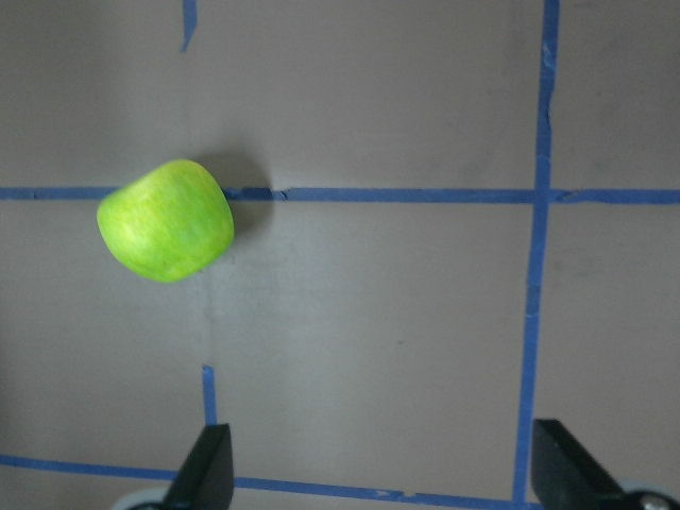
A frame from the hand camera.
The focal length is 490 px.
What distance lies between the apple and the tips of the gripper?
a: 0.310 meters
b: 0.492 meters
c: 0.195 meters
-> c
